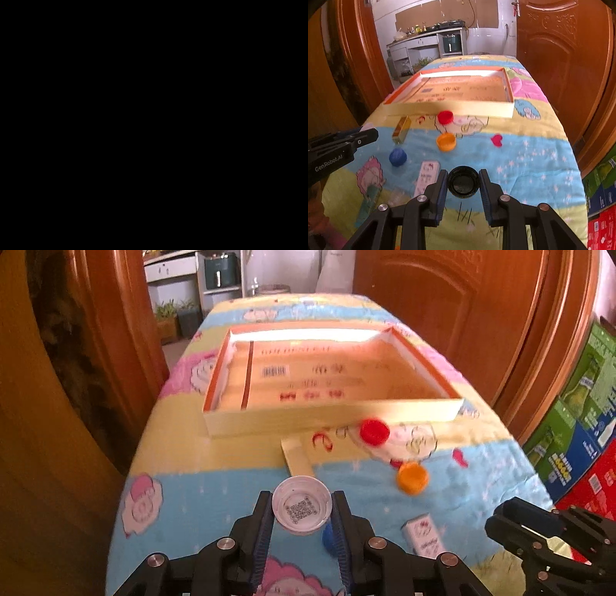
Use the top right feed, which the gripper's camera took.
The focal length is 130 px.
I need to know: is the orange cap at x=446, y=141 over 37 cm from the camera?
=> No.
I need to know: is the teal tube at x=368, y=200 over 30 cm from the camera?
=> No.
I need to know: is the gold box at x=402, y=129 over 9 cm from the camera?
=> Yes.
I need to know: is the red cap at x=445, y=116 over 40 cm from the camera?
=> No.
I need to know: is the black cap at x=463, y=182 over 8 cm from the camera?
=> Yes.
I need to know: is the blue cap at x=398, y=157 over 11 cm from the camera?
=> Yes.
